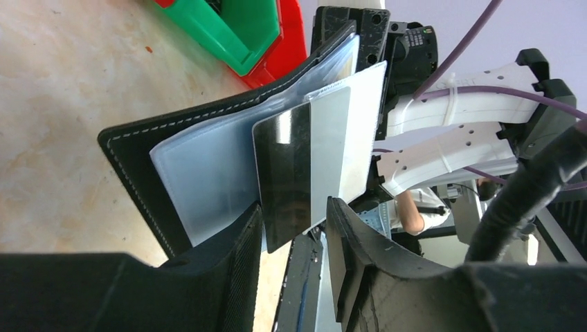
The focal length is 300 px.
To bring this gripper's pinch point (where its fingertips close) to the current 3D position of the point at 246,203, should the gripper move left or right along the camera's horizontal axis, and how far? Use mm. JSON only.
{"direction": "left", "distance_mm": 24}

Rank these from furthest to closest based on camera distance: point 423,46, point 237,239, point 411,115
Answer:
point 411,115, point 423,46, point 237,239

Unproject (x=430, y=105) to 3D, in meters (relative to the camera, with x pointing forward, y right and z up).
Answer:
(0.372, 0.164, 0.076)

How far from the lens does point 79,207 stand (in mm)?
176

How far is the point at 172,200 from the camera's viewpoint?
107mm

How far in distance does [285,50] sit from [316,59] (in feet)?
1.21

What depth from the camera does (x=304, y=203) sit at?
159 millimetres

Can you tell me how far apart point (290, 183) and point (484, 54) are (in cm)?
74.7

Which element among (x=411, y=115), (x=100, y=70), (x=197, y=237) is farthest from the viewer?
(x=411, y=115)

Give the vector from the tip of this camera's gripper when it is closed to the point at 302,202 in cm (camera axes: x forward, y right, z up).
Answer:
(0.9, 0.2, 0.0)

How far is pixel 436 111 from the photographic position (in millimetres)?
377

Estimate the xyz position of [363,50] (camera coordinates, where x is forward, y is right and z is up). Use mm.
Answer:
(236, 51, 92)

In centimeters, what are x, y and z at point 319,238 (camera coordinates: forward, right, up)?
(57.2, 4.0, -14.0)

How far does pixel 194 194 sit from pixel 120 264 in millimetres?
81

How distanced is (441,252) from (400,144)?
427.7 centimetres

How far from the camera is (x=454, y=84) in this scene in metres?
0.36

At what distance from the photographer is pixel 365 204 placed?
553 millimetres

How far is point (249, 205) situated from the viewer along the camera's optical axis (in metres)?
0.14

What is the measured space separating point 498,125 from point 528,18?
38.6cm

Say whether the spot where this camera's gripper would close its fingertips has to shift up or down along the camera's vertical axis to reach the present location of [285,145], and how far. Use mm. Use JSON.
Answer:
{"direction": "up", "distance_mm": 28}

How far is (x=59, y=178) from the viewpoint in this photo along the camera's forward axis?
16.9 centimetres

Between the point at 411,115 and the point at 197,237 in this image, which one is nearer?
the point at 197,237

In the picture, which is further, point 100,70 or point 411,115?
point 411,115

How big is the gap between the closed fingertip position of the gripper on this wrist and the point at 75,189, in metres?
0.14

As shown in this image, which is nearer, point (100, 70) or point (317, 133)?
point (317, 133)

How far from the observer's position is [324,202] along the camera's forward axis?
17.1 cm

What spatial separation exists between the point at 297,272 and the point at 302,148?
362mm
